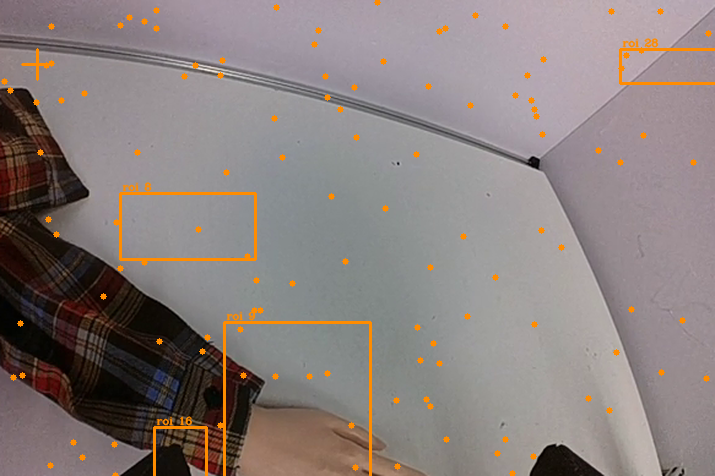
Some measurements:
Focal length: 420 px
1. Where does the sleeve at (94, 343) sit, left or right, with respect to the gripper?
left
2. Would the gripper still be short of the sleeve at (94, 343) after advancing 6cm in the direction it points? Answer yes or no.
yes
